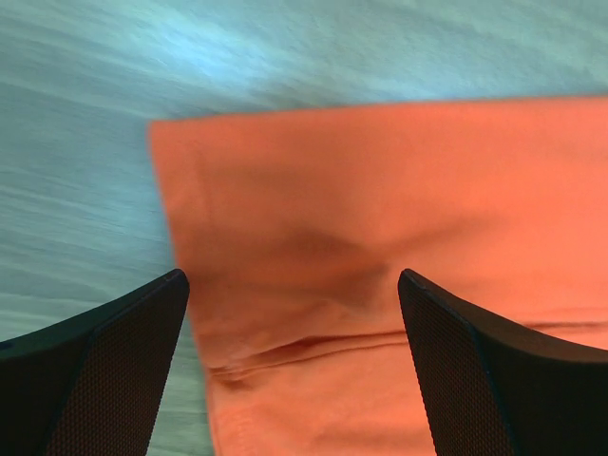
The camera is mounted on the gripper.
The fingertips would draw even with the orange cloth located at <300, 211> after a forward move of 28 mm.
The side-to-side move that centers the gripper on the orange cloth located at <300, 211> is 4 mm right.
